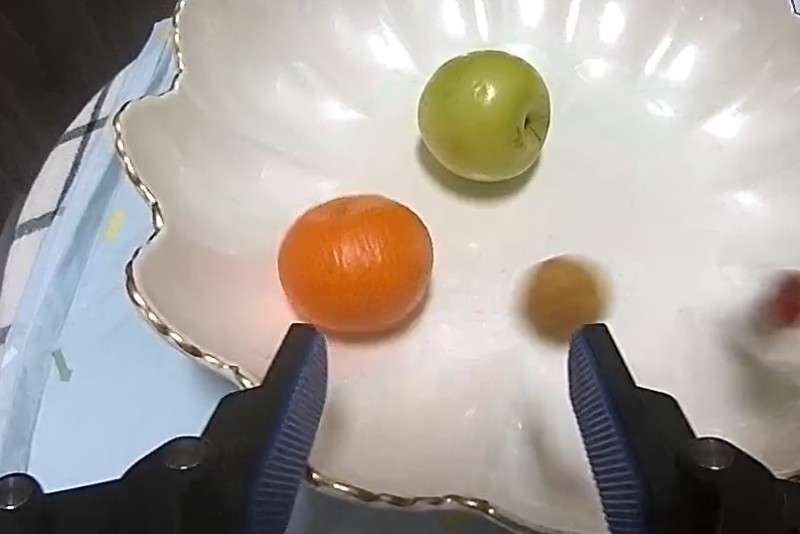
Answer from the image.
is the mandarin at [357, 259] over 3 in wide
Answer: no
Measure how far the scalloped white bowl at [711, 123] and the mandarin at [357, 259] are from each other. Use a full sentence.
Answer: The vector from the scalloped white bowl at [711, 123] to the mandarin at [357, 259] has a length of 0.177 m.
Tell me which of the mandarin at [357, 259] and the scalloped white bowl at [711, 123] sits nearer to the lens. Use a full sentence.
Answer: For the mandarin at [357, 259] versus the scalloped white bowl at [711, 123], closer to the camera is the mandarin.
